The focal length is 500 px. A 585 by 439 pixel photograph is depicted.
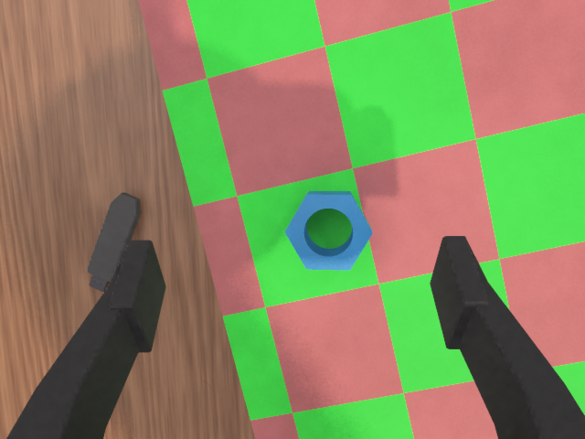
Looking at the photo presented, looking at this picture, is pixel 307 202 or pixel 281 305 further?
pixel 281 305

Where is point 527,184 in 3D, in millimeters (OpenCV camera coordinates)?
(102, -15, 214)

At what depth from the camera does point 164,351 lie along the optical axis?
0.795 ft

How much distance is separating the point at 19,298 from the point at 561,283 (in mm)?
255

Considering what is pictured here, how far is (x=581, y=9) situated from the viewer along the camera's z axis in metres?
0.203

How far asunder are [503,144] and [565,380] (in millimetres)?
110

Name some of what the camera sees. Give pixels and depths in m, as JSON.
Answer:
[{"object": "plug", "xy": [113, 239], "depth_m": 0.229}, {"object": "nut", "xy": [322, 254], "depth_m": 0.212}]

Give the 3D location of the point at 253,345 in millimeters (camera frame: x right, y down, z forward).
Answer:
(-19, 60, 237)

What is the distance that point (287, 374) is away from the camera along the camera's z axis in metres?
0.237

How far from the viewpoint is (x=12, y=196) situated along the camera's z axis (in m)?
0.239

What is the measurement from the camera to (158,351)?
24.3 centimetres

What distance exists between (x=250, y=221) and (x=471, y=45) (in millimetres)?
122

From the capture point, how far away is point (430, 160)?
0.217m

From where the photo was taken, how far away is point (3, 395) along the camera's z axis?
255mm

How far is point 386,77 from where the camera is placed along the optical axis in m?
0.214

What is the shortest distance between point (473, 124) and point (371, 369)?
4.72 inches

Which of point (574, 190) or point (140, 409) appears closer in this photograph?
point (574, 190)

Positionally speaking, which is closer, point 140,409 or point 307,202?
point 307,202
